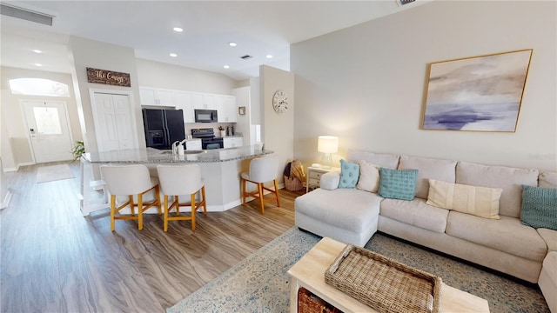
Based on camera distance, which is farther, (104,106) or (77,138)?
(77,138)

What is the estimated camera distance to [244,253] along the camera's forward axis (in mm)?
2150

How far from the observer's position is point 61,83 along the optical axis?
20.5 feet

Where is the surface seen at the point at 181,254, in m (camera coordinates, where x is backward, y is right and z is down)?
(-2.13, -1.02, 1.03)

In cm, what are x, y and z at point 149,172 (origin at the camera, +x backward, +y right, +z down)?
(-270, -172, 21)

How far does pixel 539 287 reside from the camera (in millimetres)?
1643

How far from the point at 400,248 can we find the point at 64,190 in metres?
5.85

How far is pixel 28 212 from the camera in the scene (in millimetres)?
3086

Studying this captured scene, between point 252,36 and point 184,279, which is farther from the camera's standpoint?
point 252,36

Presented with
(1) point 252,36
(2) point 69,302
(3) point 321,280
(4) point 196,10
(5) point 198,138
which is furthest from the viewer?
(5) point 198,138

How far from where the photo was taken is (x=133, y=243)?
230cm

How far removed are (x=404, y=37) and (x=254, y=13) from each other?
2.02m

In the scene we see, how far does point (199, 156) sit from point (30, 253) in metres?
1.96

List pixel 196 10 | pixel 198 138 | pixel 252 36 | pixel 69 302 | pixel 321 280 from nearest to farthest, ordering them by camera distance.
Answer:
1. pixel 321 280
2. pixel 69 302
3. pixel 196 10
4. pixel 252 36
5. pixel 198 138

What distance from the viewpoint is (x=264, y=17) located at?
2850 mm

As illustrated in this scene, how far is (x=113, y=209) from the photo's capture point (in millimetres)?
2529

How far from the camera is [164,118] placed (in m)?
4.59

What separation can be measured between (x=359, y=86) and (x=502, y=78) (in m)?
1.53

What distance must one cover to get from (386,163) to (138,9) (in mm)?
3861

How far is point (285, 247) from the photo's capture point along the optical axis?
2246mm

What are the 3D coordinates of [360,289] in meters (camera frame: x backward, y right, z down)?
(-1.05, 0.43, 0.69)

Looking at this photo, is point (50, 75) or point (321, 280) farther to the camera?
point (50, 75)

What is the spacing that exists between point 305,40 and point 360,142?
2.08 metres
